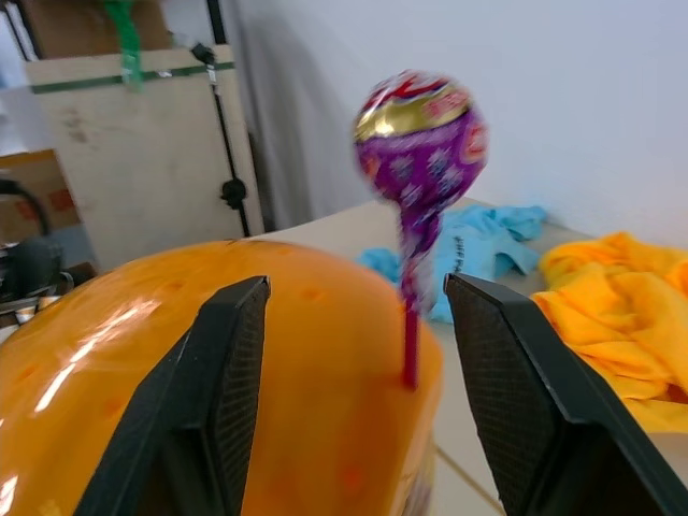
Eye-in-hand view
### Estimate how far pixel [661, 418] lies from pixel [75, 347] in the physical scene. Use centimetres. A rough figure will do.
37 cm.

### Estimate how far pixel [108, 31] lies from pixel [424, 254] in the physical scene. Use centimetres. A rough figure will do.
110 cm.

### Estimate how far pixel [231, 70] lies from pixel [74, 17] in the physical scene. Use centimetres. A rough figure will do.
34 cm.

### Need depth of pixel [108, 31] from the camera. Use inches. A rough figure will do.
36 in.

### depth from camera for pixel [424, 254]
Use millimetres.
97 mm.

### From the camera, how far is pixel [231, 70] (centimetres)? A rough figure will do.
108 cm.

